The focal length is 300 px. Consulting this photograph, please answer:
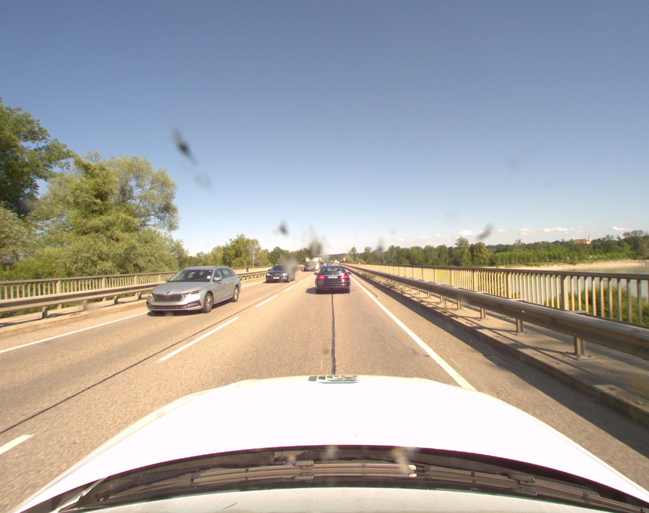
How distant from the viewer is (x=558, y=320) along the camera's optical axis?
13.0ft

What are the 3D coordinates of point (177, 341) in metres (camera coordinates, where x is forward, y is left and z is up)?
(6.25, 2.98, -1.72)

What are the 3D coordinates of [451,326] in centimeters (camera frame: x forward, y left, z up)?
(693, -293, -158)

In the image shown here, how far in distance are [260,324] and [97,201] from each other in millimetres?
23953

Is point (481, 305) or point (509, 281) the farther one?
point (509, 281)

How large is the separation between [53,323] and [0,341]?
1.40m

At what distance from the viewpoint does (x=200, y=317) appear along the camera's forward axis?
928cm

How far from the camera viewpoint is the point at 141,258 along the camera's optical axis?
85.8 feet

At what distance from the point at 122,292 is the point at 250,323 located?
19.8 ft

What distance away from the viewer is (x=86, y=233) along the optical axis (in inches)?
958

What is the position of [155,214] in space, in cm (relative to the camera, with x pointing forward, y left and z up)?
(3452, 1890, 461)

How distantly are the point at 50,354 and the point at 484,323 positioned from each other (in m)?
8.49

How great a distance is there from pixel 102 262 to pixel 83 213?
4.40 m

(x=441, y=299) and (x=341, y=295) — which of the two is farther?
(x=341, y=295)

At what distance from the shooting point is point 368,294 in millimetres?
14762

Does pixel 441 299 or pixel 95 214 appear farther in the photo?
pixel 95 214

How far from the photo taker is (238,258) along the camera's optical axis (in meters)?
41.9

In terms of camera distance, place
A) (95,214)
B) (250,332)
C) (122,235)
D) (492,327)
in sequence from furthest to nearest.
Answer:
(122,235), (95,214), (250,332), (492,327)

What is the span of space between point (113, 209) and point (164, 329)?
30.0m

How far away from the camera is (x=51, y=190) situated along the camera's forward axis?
99.3 ft

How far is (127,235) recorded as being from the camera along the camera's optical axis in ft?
83.0

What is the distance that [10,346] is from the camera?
246 inches

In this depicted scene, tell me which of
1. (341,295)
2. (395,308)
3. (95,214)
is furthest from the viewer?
(95,214)
